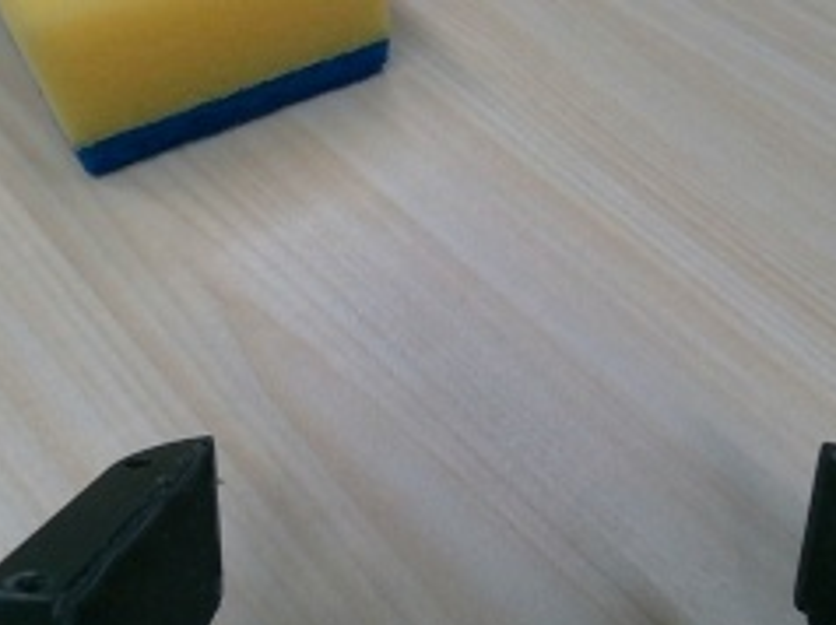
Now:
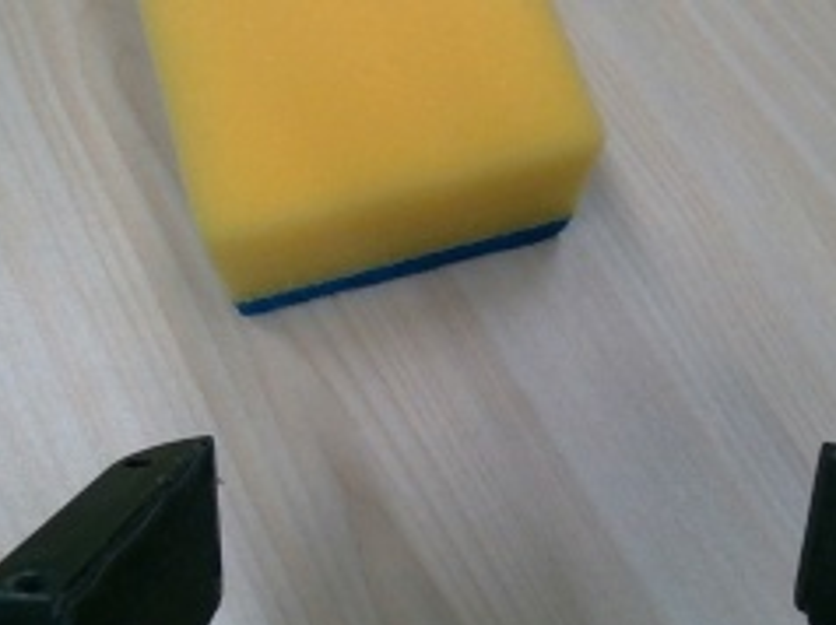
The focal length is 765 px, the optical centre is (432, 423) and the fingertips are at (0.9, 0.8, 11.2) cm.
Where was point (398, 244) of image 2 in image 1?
[227, 63]
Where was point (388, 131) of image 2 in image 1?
out of view
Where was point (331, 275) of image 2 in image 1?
[169, 109]
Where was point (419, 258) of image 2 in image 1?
[252, 88]
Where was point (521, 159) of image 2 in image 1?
out of view
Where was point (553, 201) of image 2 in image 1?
[364, 20]
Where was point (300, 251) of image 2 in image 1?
[128, 61]
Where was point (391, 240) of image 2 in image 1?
[219, 55]
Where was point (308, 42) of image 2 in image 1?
out of view
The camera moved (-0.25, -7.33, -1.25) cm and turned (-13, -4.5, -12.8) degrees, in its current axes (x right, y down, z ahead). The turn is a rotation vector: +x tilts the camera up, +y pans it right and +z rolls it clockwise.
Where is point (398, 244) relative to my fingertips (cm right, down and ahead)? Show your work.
Match in image 1: (227, 63)
Lens distortion: small
Corrected for the turn = (227, 63) rotated by (13, 4.5, 12.8) degrees = (380, -207)
Disparity in y = -207 - 244 = -451 px
Pixels from centre = -207 - 423 = -630 px
Depth = (focal length * move down - pixels from centre * move ahead) / disparity = (765 * (-7.33) - (-630) * (-1.25)) / (-451) = (-5607.45 - 787.5) / (-451) = -6394.95 / (-451) = 14.2 cm
Right of the camera = (x - centre x) * depth / focal length = (398 - 432) * 14.2 / 765 = -0.6 cm
Down from the camera = (y - centre y) * depth / focal length = (244 - 423) * 14.2 / 765 = -3.3 cm
Offset = (right, down, depth) - fingertips = (-0.6, -3.3, 14.2) - (0.9, 0.8, 11.2) = (-1.5, -4.1, 3.0) cm
Between the fingers? no
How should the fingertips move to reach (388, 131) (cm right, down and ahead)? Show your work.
Match in image 1: out of view, so can't triangulate
Depth ~ 12.5 cm
Right of the camera = (x - centre x) * depth / focal length = (388 - 432) * 12.5 / 765 = -0.7 cm
Down from the camera = (y - centre y) * depth / focal length = (131 - 423) * 12.5 / 765 = -4.8 cm
Offset = (right, down, depth) - fingertips = (-0.7, -4.8, 12.5) - (0.9, 0.8, 11.2) = (-1.6, -5.6, 1.3) cm
Between the fingers? no
